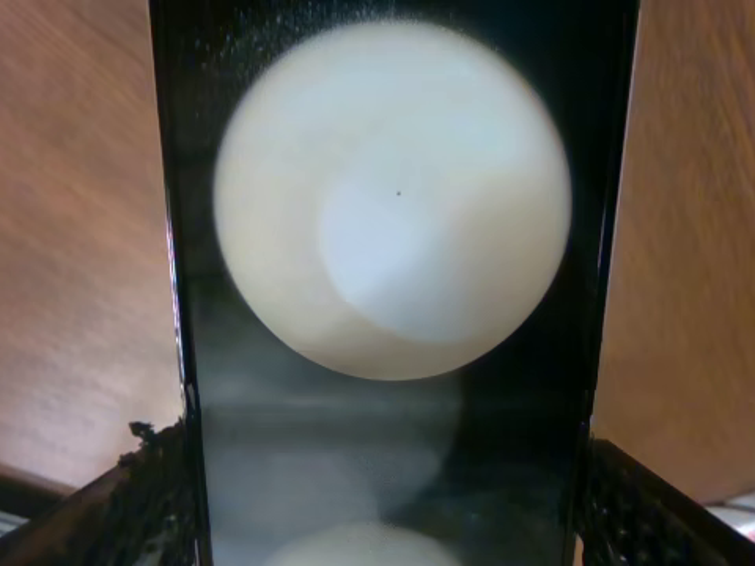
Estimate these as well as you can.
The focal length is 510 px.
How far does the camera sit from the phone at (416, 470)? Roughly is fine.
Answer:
9 centimetres.
